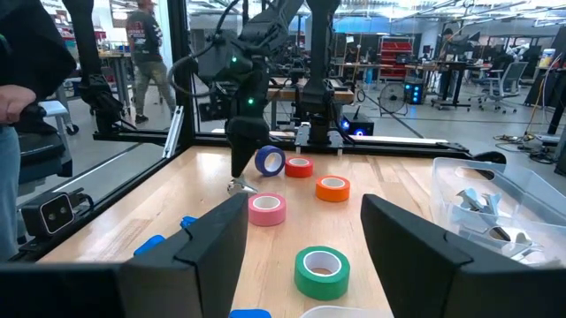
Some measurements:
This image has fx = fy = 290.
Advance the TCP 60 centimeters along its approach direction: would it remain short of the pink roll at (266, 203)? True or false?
false

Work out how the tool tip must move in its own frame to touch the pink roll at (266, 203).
You'd move 3.7 centimeters to the left, 17.2 centimeters down and 31.0 centimeters forward.

